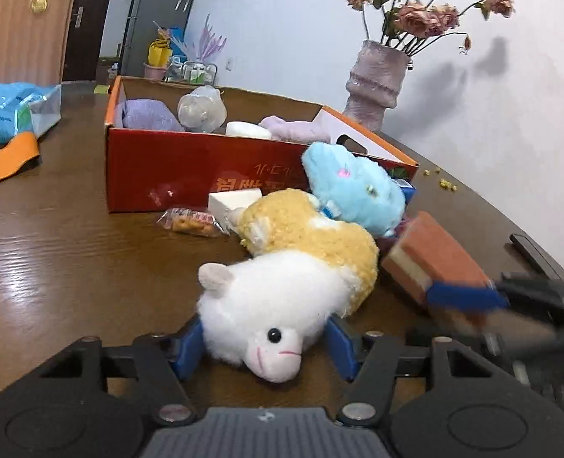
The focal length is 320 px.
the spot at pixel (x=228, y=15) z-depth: 177.3 cm.
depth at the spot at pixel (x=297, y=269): 15.3 cm.
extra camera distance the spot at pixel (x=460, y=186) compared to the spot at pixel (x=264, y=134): 29.6 cm.
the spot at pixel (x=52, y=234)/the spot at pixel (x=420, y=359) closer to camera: The spot at pixel (x=420, y=359).
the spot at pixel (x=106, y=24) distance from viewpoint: 311.7 cm.
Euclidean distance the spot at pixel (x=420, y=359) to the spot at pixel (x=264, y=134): 34.7 cm.
